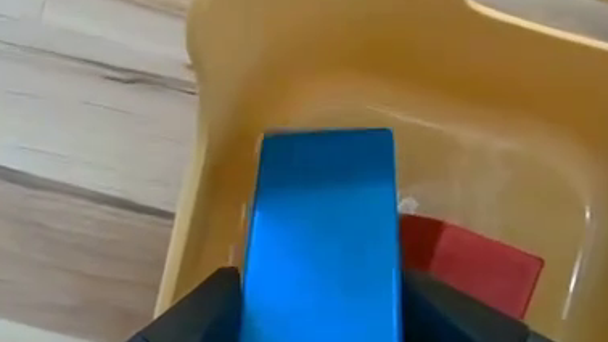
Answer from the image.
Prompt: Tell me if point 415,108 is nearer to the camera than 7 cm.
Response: no

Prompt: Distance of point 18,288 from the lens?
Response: 14.8 cm

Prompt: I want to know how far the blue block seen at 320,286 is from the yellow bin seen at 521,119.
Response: 9.7 cm

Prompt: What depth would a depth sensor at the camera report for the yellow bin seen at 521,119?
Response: 15.8 cm

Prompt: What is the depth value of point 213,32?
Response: 8.6 cm

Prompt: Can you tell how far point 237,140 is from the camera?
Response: 14.1 cm

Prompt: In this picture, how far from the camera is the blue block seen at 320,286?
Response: 9.2 cm

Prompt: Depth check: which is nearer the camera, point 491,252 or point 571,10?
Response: point 491,252

